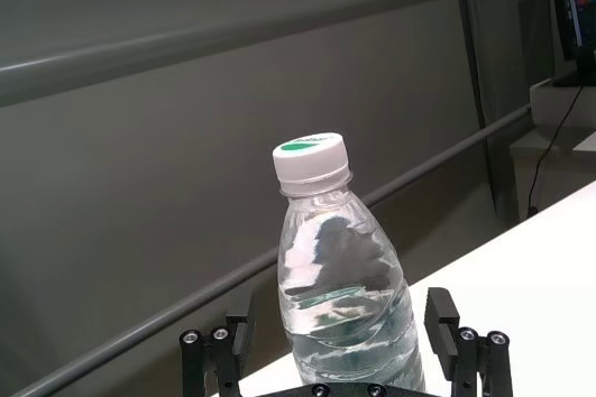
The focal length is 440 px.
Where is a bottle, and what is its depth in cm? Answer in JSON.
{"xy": [342, 284], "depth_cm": 17.8}
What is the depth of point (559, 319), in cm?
36.1
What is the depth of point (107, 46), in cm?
50.5
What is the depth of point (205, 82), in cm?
76.1
